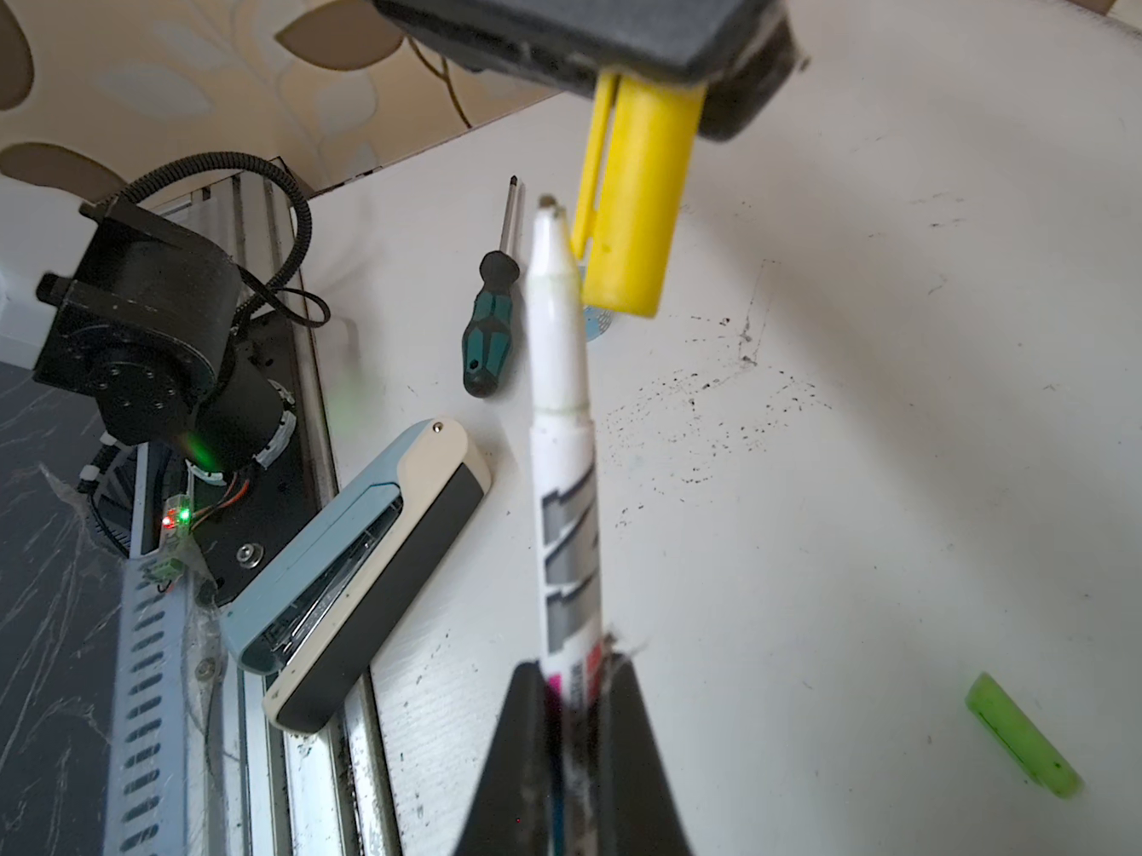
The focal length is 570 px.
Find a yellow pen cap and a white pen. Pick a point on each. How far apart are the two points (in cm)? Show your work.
Yellow pen cap: at (654, 113), depth ~ 7.5 cm
White pen: at (562, 426), depth ~ 8.8 cm
Gap across the image ~ 4.1 cm
Depth gap = 8.8 - 7.5 = 1.3 cm
Straight-line distance = sqrt(gap across the image**2 + depth gap**2) = sqrt(4.1**2 + 1.3**2) = 4.3 cm
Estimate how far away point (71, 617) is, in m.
0.329
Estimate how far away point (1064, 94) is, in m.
0.447
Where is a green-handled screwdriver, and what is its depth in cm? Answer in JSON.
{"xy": [489, 326], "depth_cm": 36.9}
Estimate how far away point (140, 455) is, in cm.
36.6
